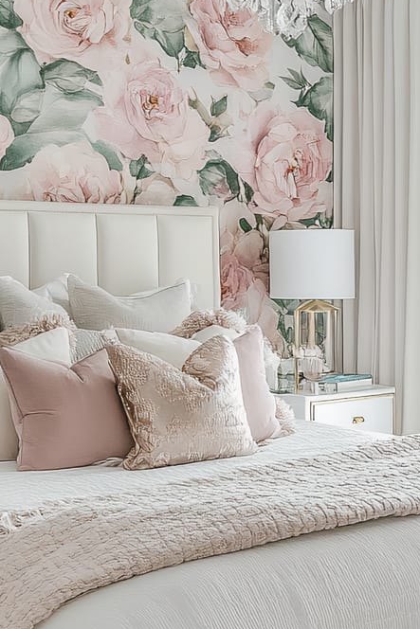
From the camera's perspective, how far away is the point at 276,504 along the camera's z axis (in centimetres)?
209

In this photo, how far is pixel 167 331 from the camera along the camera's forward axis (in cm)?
364

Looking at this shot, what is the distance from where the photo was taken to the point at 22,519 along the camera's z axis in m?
2.09

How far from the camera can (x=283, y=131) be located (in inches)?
182

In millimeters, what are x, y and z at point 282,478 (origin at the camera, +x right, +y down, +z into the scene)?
(175, 401, 2384)

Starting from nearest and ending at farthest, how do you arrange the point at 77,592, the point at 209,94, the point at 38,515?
the point at 77,592, the point at 38,515, the point at 209,94

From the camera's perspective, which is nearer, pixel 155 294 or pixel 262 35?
pixel 155 294

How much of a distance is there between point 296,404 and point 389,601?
7.01ft

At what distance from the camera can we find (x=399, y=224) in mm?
4448

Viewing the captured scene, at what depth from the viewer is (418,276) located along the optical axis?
14.4 ft

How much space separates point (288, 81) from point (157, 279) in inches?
48.8

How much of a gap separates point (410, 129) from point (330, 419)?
1.33 m

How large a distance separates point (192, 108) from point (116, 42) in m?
0.45

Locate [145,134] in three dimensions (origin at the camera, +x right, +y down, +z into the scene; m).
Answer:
(-0.27, -0.76, 4.21)

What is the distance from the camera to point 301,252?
427 cm

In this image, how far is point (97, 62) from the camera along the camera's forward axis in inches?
160

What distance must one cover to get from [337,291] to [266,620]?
8.59ft

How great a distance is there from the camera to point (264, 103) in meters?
4.59

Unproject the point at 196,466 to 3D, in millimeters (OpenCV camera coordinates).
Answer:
(-38, 433, 2778)

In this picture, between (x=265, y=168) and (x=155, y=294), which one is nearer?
(x=155, y=294)

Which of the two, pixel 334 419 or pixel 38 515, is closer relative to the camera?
pixel 38 515

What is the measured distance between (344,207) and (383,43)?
76 centimetres

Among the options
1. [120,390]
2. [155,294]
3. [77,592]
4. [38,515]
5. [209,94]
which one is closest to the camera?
[77,592]
